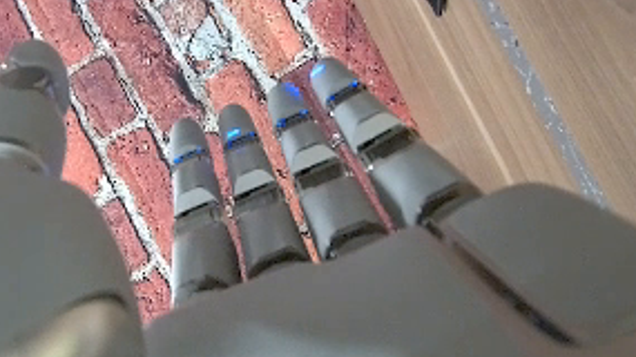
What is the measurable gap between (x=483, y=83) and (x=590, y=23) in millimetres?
128

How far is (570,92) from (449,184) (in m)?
0.189

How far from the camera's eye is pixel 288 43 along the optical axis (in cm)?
57.1

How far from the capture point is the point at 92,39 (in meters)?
0.561

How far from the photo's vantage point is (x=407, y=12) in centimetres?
41.4

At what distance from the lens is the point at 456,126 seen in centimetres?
43.9

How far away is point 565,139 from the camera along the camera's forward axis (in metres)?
0.291

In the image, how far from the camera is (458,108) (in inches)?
16.37

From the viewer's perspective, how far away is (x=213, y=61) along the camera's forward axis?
571 mm

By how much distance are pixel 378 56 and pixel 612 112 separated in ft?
1.139

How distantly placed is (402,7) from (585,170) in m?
0.195

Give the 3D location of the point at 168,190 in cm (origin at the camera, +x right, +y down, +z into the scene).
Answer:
(-18.1, 1.4, 57.6)

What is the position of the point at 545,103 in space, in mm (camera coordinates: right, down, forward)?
(115, -37, 291)

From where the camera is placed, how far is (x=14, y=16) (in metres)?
0.558

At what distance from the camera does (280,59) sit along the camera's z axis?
0.573 m

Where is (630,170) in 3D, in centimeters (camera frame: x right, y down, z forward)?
(13.2, -0.4, 25.2)
